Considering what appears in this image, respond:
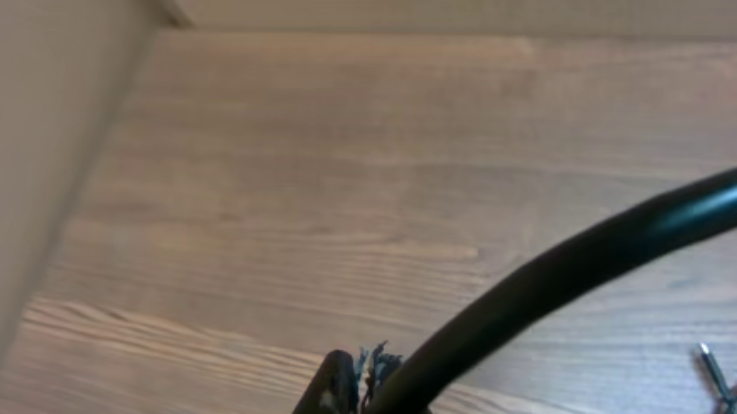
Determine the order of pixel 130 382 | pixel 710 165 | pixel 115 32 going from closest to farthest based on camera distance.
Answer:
pixel 710 165, pixel 130 382, pixel 115 32

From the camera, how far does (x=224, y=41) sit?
718mm

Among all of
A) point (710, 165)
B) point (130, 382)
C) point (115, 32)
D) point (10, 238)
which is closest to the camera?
point (710, 165)

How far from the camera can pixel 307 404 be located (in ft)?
0.25

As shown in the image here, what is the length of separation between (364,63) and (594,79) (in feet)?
0.84

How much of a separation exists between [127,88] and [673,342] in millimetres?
689

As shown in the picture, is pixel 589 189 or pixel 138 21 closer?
pixel 589 189

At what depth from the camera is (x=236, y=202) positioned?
0.60 metres

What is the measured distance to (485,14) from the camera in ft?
1.95

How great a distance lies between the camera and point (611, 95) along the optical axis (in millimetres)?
551

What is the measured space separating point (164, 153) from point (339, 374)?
0.63 metres

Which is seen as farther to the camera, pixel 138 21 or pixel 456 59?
pixel 138 21

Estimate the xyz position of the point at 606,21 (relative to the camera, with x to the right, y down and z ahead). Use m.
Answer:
(0.250, -0.196, 0.564)

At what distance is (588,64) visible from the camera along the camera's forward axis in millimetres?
573

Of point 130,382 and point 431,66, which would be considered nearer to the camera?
point 130,382

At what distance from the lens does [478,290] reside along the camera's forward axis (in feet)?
1.64

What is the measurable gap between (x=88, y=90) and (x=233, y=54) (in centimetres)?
18.6

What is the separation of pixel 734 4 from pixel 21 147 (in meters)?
0.76

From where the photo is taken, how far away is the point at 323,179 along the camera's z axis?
58.9 cm

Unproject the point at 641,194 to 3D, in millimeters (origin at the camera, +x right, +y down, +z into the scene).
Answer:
(253, -12, 501)

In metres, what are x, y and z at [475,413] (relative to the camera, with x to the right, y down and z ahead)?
(0.089, 0.171, 0.458)

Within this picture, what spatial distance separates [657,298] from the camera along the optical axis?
0.46 metres

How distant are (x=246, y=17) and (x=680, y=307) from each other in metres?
0.59
